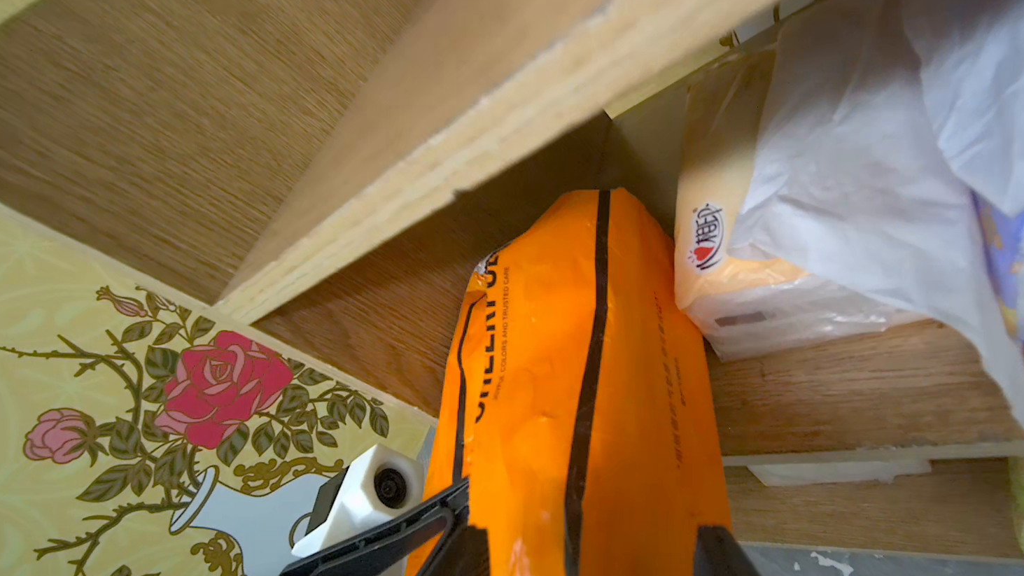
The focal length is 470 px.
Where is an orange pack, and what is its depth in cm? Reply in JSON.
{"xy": [575, 428], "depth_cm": 12.1}
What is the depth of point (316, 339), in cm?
18.0
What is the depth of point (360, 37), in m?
0.220
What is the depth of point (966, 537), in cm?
23.9
